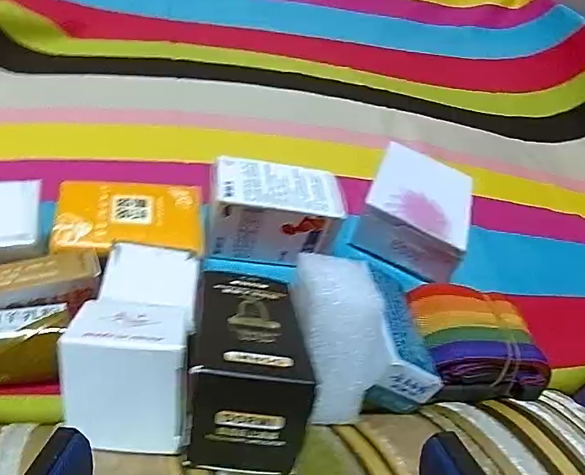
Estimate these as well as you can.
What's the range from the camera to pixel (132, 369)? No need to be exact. 14 cm
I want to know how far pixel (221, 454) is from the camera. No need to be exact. 15 cm
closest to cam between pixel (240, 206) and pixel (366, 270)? pixel (366, 270)
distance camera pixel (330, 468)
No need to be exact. 16 cm
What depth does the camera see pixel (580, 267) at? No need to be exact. 38 cm
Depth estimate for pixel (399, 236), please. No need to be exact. 29 cm
